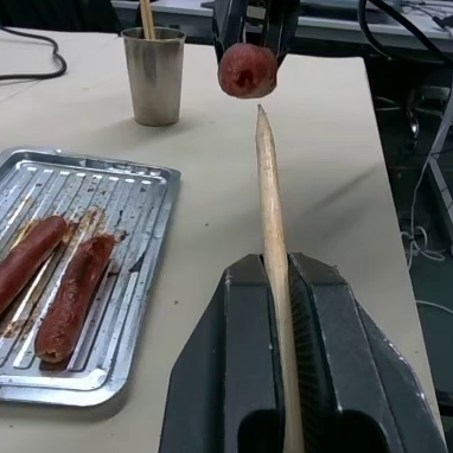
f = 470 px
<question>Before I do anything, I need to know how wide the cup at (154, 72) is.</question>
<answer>5.2 centimeters.</answer>
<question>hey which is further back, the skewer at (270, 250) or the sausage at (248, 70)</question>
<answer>The sausage.</answer>
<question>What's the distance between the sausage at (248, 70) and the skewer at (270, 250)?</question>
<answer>15.0 centimeters.</answer>
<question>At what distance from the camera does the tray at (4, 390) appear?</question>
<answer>19.4 centimeters.</answer>
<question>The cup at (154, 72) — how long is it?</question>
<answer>8.1 centimeters.</answer>
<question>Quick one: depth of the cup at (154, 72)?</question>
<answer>44.4 centimeters.</answer>
